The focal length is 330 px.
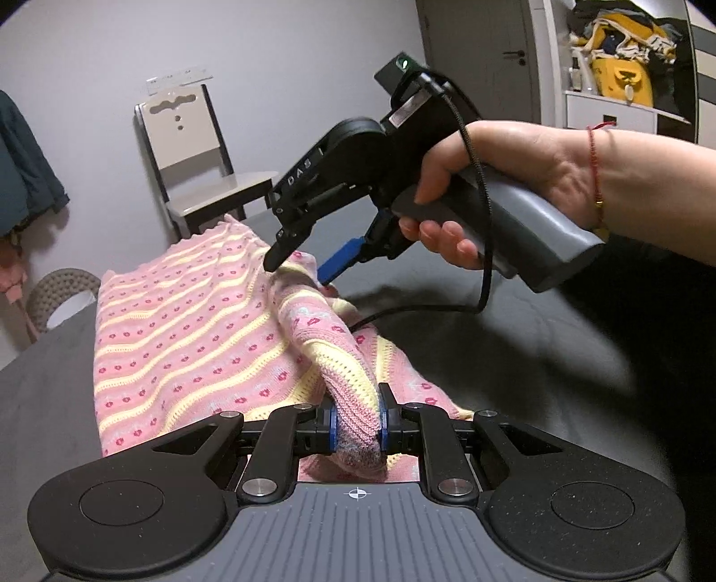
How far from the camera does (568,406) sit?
0.627 ft

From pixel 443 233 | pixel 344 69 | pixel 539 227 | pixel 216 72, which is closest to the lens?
pixel 539 227

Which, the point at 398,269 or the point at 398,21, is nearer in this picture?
the point at 398,269

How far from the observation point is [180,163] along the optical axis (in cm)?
127.2

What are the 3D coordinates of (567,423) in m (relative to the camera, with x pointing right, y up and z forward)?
(0.139, -0.077, 0.181)

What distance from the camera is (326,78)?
1.654 metres

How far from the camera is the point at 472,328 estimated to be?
0.274 meters

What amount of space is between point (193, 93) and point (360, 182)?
5.082 ft

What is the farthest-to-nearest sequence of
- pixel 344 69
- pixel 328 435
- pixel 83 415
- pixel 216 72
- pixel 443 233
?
pixel 344 69 → pixel 216 72 → pixel 83 415 → pixel 443 233 → pixel 328 435

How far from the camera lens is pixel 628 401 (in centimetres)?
17.8

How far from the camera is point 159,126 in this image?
1.128 meters

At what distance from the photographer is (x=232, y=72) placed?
129.7 cm

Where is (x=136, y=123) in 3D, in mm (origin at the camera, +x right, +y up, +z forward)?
(-995, 831, 1093)

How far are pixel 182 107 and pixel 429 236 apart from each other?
155.1cm

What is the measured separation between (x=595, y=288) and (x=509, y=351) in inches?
5.73

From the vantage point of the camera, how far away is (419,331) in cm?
28.1

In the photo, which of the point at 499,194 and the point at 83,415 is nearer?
the point at 499,194

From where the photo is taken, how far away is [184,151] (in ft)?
4.075

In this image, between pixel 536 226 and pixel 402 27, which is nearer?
pixel 536 226

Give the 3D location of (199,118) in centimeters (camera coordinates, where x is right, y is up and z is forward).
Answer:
(-73.3, 87.7, 125.0)

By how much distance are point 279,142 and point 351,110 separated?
0.560 m

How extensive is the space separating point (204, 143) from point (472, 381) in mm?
1559

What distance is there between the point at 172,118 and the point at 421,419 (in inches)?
63.92
